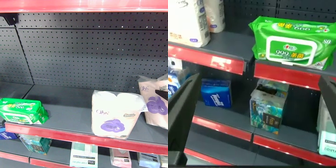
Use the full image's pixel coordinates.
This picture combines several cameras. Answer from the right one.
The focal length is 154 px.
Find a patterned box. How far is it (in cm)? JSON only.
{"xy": [268, 110], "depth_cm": 59.1}
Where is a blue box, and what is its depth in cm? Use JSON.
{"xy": [215, 92], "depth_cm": 73.1}
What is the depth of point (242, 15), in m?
0.657
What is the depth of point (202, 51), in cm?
46.0
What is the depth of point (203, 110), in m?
0.801
